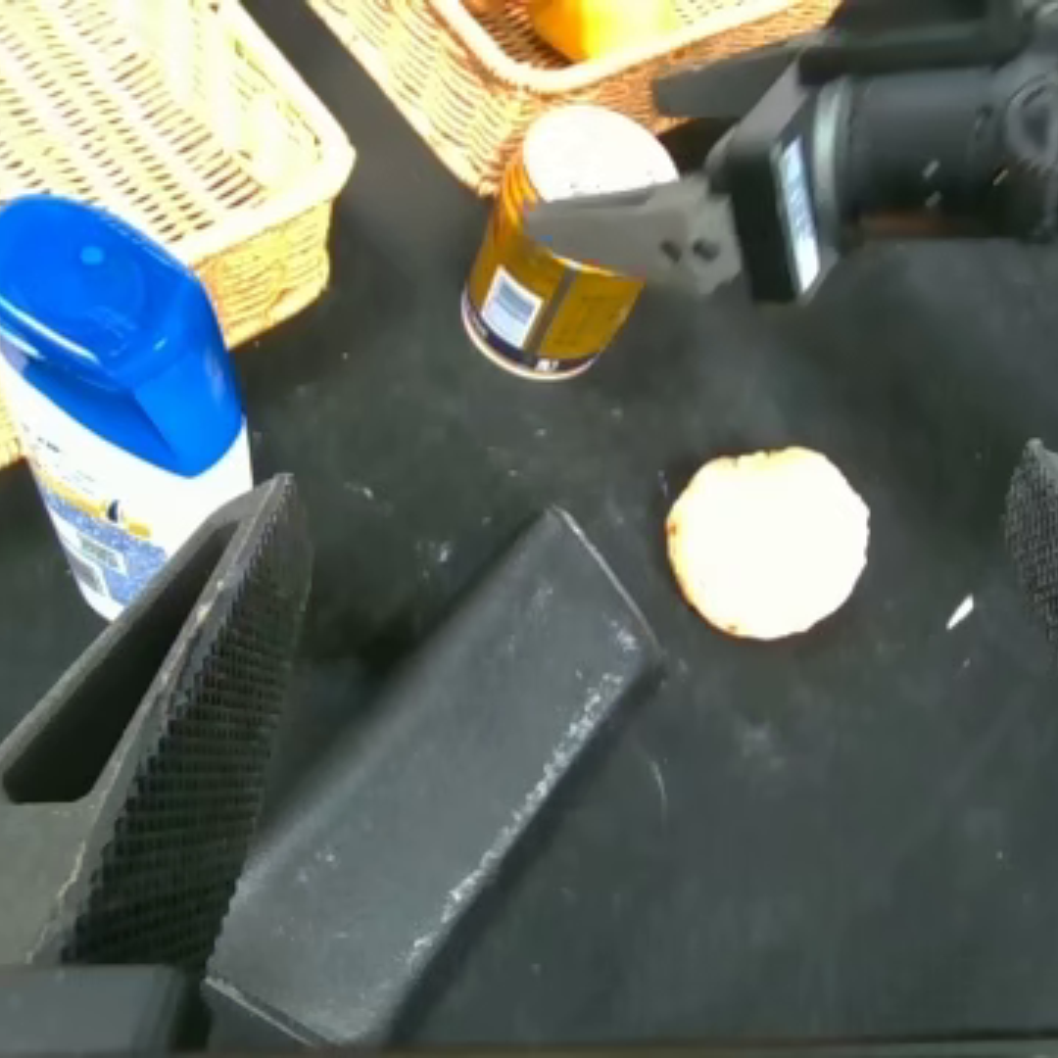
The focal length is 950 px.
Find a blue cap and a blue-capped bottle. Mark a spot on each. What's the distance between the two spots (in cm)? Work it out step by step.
Blue cap: at (92, 304), depth ≈ 17.6 cm
Blue-capped bottle: at (113, 371), depth ≈ 17.5 cm
Difference across the image ≈ 1.3 cm
Depth difference = 17.6 − 17.5 = 0.1 cm
Straight-line distance = √(difference across the image² + depth difference²) = √(1.3² + 0.1²) = 1.3 cm
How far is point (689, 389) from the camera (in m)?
0.425
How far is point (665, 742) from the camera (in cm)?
35.3
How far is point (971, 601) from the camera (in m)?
0.429
